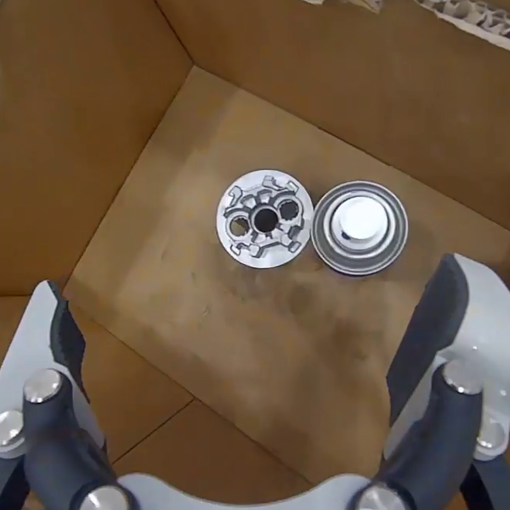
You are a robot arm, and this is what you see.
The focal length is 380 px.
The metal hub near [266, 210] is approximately 55 mm in width.
